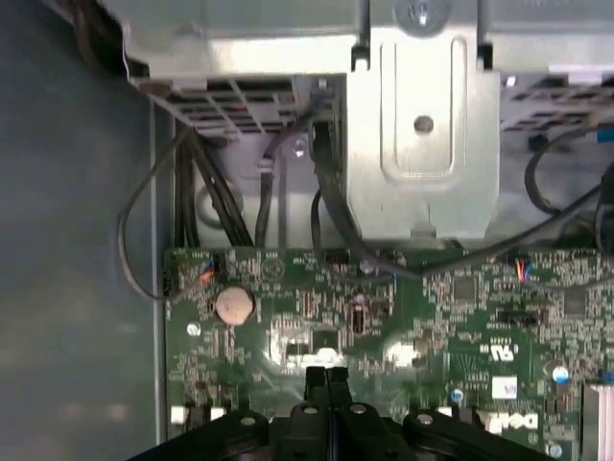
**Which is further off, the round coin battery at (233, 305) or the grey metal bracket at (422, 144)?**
The round coin battery

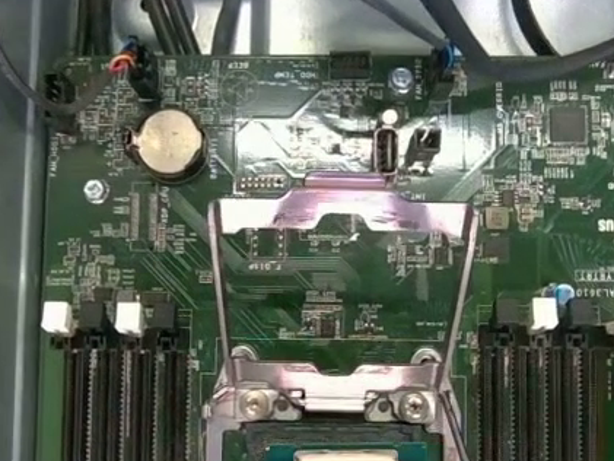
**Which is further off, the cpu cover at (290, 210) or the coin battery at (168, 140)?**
The coin battery

